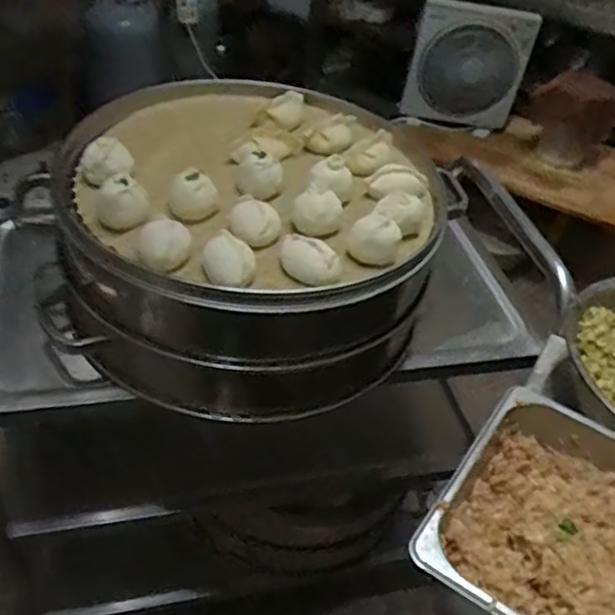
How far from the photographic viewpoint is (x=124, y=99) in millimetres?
946

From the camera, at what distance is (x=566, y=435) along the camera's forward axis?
746 mm

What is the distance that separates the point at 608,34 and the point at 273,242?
6.432ft

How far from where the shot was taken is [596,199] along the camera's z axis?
2.130 metres

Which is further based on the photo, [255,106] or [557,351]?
[255,106]

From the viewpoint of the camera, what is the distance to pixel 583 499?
71.0 cm

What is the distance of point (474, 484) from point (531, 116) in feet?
6.157

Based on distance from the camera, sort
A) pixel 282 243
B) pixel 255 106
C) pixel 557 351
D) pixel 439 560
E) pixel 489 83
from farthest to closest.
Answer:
1. pixel 489 83
2. pixel 255 106
3. pixel 557 351
4. pixel 282 243
5. pixel 439 560

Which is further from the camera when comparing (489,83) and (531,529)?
(489,83)

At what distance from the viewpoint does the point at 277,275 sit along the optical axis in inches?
30.72

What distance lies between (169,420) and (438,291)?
0.424 m

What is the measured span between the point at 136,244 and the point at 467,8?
1731mm

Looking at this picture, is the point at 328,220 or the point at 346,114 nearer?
the point at 328,220

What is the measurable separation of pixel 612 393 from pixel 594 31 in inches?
76.42

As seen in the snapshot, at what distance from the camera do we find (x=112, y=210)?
791 mm

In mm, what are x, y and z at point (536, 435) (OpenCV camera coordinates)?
(255, 142, 751)

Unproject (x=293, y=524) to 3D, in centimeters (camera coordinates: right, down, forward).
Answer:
(-2.4, 38.6, 120.4)

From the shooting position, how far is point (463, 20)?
2.114 metres

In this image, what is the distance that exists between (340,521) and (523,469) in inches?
20.62

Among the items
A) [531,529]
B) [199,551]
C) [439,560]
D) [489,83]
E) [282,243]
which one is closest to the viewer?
[439,560]

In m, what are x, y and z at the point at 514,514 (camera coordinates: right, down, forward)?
(0.216, 0.216, 0.706)

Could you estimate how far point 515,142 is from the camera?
7.613ft

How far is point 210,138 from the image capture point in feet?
3.206
